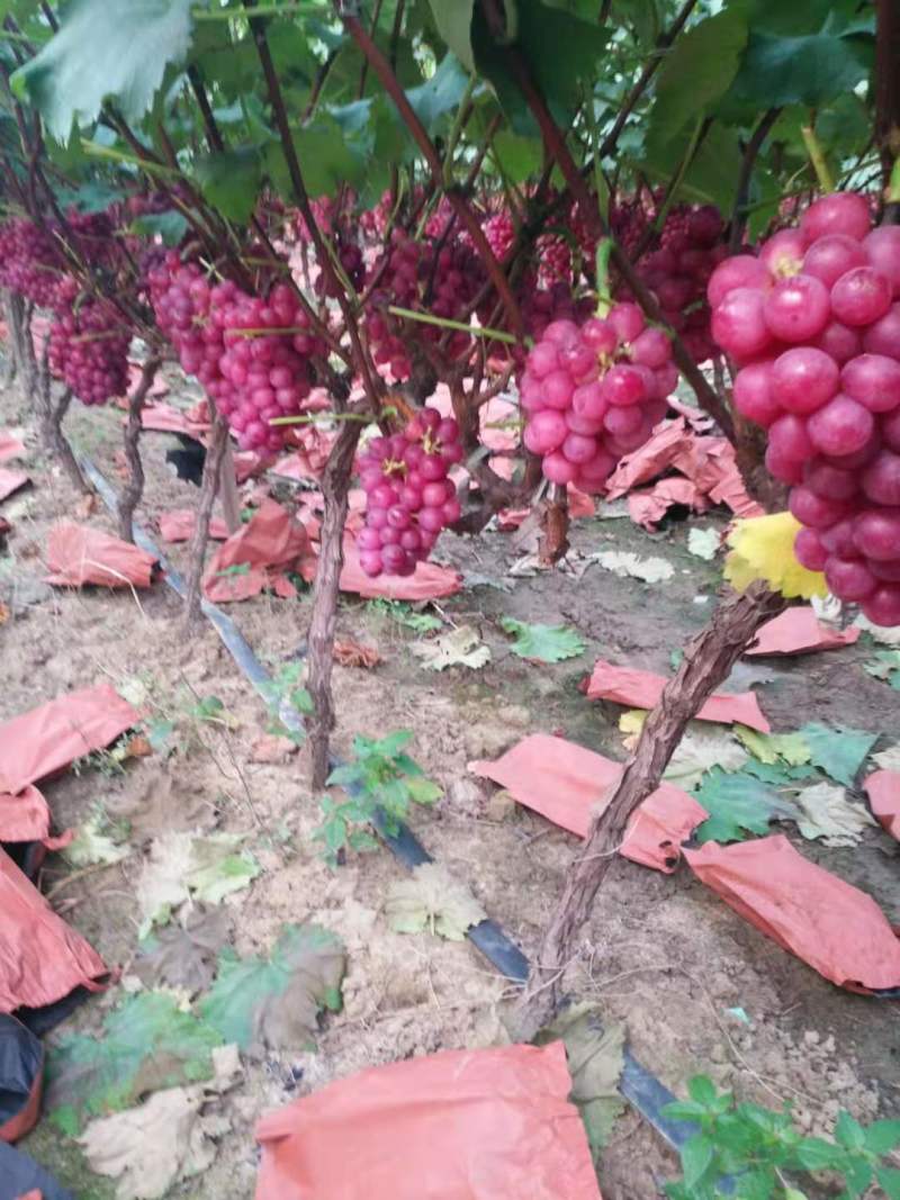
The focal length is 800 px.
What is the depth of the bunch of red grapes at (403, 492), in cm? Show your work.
Edges: (413, 414), (411, 574)
Actual size ≈ 27.9 cm
Apparent size = √((413 - 411)² + (574 - 414)²) = 160 px
Distance = focal length · actual size / apparent size = 800 · 27.9 / 160 = 139.5 cm
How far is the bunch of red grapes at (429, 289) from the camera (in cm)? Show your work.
Edges: (402, 233), (402, 379)
Actual size ≈ 28.3 cm
Apparent size = 379 - 233 = 146 px
Distance = focal length · actual size / apparent size = 800 · 28.3 / 146 = 155.1 cm
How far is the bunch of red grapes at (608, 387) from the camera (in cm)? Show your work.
Edges: (595, 316), (595, 494)
Actual size ≈ 18.9 cm
Apparent size = 494 - 316 = 178 px
Distance = focal length · actual size / apparent size = 800 · 18.9 / 178 = 84.9 cm
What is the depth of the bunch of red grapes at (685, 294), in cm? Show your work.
Edges: (708, 205), (691, 356)
Actual size ≈ 21.4 cm
Apparent size = √((708 - 691)² + (356 - 205)²) = 152 px
Distance = focal length · actual size / apparent size = 800 · 21.4 / 152 = 112.6 cm
